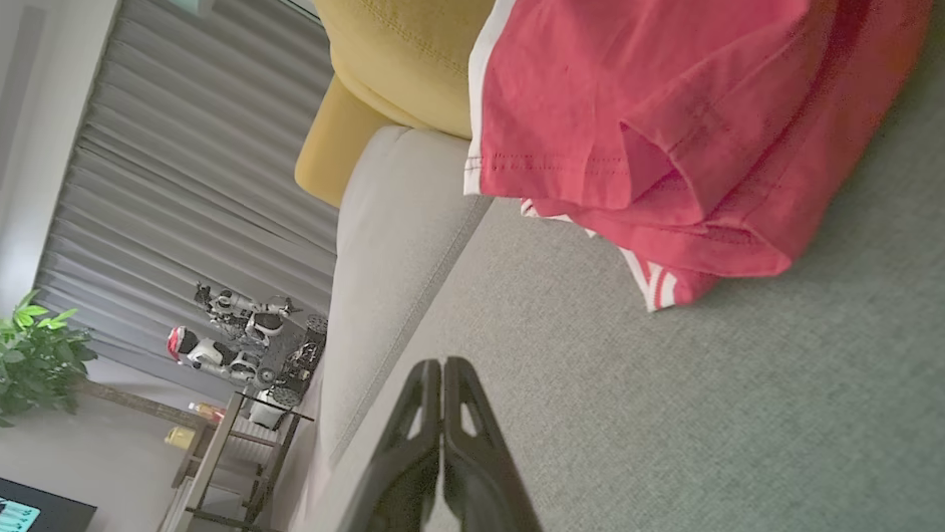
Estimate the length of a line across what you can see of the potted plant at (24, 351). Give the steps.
Actual size ≈ 62.8 cm
Edges: (8, 317), (51, 409)
Size in the image = √((51 - 8)² + (409 - 317)²) = 102 px
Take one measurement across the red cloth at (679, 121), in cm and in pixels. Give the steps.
Actual size ≈ 14.9 cm
Edges: (474, 121), (881, 121)
Size in the image = 881 - 474 = 407 px
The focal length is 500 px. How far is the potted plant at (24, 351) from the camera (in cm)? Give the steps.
Distance = focal length · actual size / size in the image = 500 · 62.8 / 102 = 307.8 cm
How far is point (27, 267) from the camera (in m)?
3.540
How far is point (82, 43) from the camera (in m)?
3.067
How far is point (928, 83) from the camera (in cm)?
13.9
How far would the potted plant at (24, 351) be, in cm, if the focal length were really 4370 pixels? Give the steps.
Distance = focal length · actual size / size in the image = 4370 · 62.8 / 102 = 2690.5 cm
